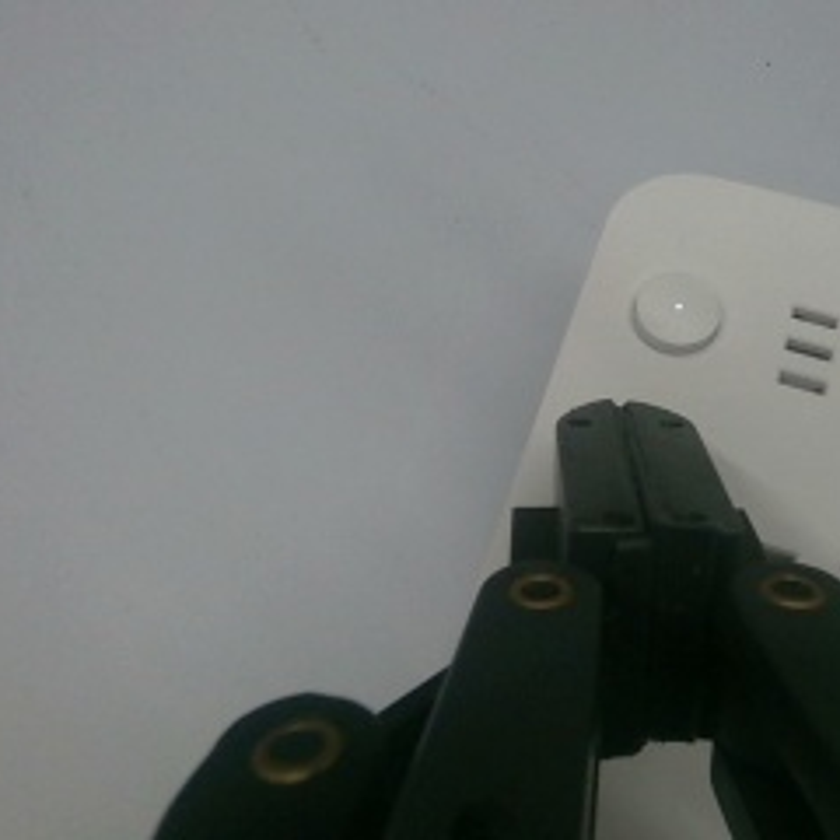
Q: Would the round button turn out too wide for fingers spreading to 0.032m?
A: no
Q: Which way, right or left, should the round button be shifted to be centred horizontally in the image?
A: left
